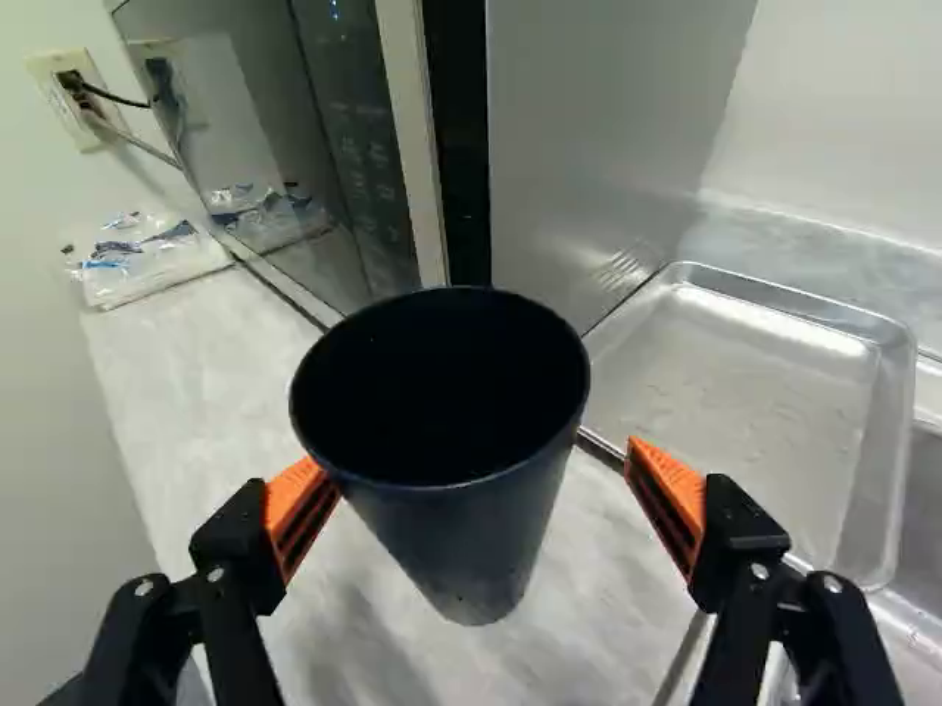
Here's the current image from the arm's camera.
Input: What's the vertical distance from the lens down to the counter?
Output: The lens's height over the counter is 23.9 centimeters.
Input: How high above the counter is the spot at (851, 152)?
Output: Measured up from the counter, the spot at (851, 152) is at 14.7 centimeters.
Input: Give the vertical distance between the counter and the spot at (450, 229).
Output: Measured up from the counter, the spot at (450, 229) is at 17.6 centimeters.
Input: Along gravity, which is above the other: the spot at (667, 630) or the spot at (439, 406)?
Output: Of the spot at (667, 630) and the spot at (439, 406), the spot at (439, 406) is higher.
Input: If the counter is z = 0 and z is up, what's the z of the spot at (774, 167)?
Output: Measured up from the counter, the spot at (774, 167) is at 12.2 centimeters.
